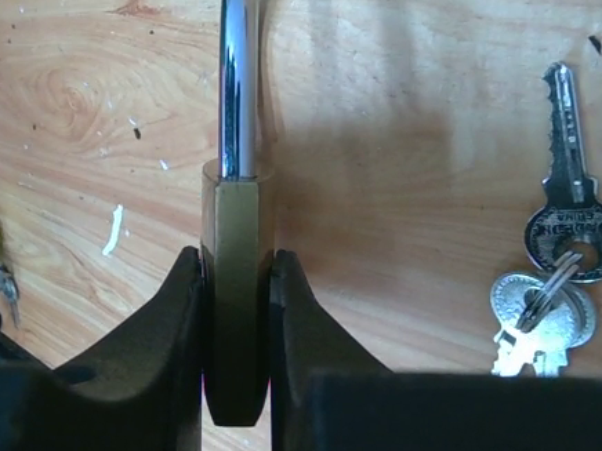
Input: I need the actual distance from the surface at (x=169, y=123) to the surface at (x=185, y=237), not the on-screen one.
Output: 4.2 centimetres
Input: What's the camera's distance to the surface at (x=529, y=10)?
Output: 11.5 centimetres
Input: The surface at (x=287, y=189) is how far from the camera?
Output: 17.2 centimetres
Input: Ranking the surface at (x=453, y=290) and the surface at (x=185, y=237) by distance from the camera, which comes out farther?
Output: The surface at (x=185, y=237)
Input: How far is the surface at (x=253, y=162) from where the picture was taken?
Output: 12.7 centimetres
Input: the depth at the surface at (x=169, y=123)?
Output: 19.8 centimetres
